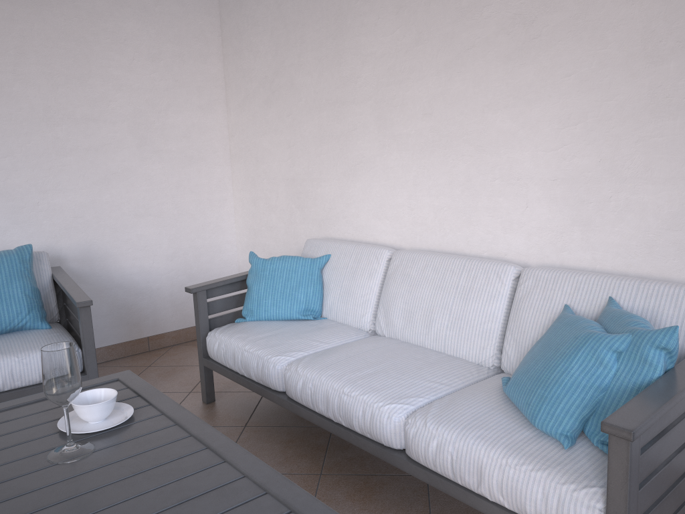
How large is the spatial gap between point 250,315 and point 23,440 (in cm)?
138

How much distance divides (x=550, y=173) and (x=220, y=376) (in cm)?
209

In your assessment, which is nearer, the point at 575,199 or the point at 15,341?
the point at 575,199

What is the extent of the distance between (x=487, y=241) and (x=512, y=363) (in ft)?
1.95

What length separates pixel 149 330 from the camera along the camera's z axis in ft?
12.6

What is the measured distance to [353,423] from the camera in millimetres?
2014

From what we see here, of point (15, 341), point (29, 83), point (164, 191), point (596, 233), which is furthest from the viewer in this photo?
point (164, 191)

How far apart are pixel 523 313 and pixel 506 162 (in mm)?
639

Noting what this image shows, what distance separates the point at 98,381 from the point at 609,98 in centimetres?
198

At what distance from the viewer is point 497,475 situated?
156 centimetres

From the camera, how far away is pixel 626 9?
193cm

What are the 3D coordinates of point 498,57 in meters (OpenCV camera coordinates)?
(0.61, -0.78, 2.33)

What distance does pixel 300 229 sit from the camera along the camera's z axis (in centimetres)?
353

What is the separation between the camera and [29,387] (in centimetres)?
262

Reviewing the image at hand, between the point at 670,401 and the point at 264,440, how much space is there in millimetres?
1680

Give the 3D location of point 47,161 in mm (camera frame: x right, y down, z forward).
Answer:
(-1662, -538, 3346)

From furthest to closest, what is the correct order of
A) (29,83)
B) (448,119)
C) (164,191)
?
(164,191) > (29,83) > (448,119)

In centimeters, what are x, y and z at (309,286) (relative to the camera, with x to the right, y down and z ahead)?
(-16, 15, 289)

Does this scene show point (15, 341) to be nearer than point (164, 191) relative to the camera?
Yes

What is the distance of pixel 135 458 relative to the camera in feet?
4.83

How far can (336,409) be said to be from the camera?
6.84ft

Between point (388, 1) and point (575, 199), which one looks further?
point (388, 1)

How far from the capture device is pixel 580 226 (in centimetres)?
216
